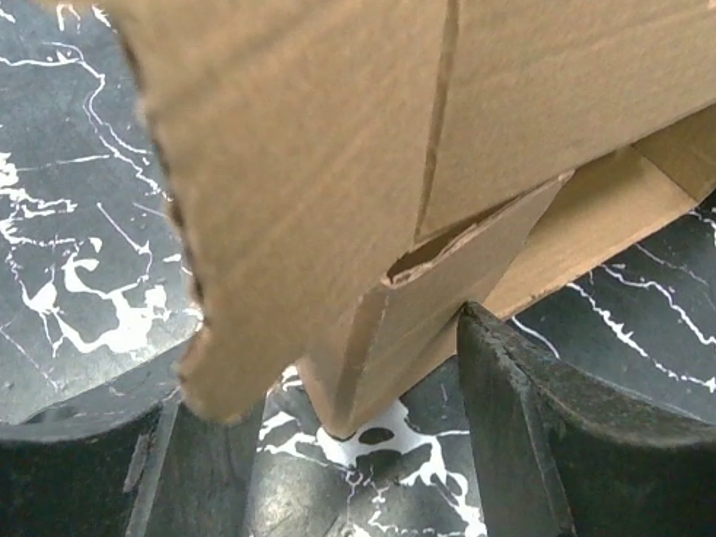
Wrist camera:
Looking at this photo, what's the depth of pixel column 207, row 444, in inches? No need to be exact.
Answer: 4 inches
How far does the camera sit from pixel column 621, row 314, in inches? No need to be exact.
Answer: 8 inches
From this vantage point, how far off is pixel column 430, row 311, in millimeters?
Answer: 126 millimeters
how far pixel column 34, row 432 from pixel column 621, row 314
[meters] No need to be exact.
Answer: 0.19 meters
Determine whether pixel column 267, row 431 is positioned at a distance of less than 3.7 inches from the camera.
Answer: no
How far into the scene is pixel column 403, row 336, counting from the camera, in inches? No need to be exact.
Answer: 5 inches
